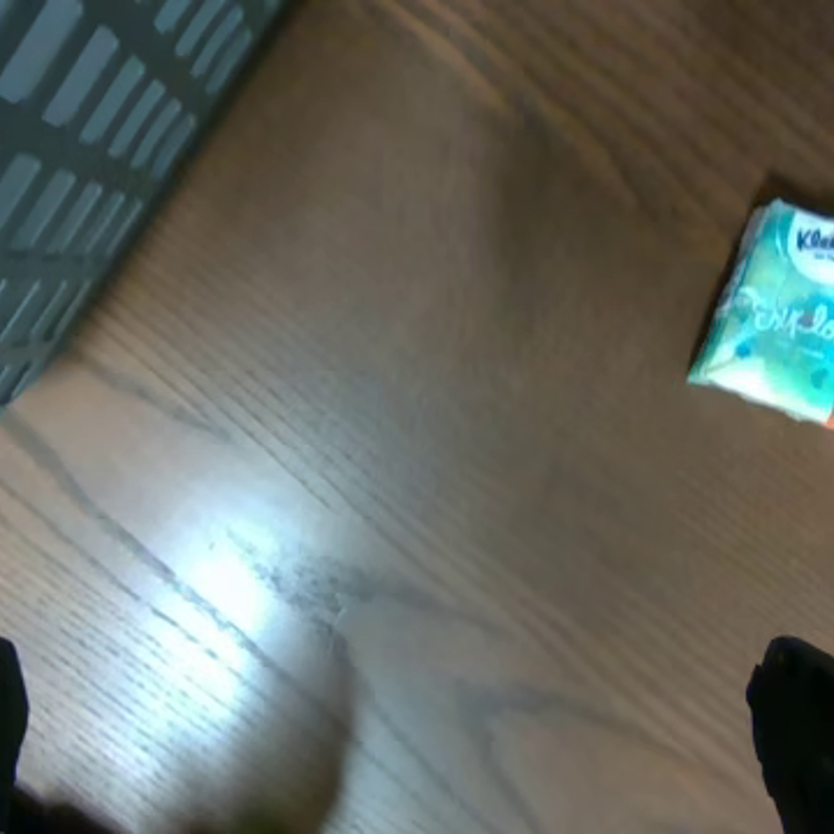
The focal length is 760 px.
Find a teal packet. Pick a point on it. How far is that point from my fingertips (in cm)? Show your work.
Where the fingertips would meet: at (372, 685), depth ≈ 9.5 cm
Teal packet: at (816, 265), depth ≈ 28.1 cm
Forward = object depth - fingertip depth = 28.1 - 9.5 = 18.6 cm
Right of the fingertips ≈ 16.6 cm
Down from the fingertips ≈ -9.2 cm
Straight-line distance = √(forward² + right² + down²) = √(18.6² + 16.6² + (-9.2)²) = 26.6 cm
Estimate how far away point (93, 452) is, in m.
0.332
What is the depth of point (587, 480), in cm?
32.5
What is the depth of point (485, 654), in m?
0.336
